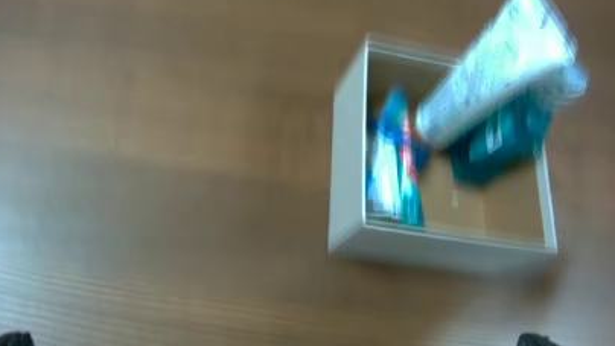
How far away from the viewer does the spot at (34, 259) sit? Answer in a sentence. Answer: The spot at (34, 259) appears at a camera distance of 431 millimetres.
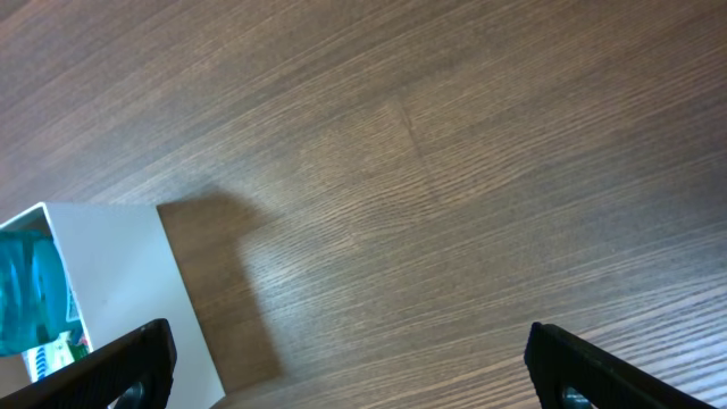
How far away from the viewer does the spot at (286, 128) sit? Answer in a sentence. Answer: The spot at (286, 128) appears at a camera distance of 320 millimetres.
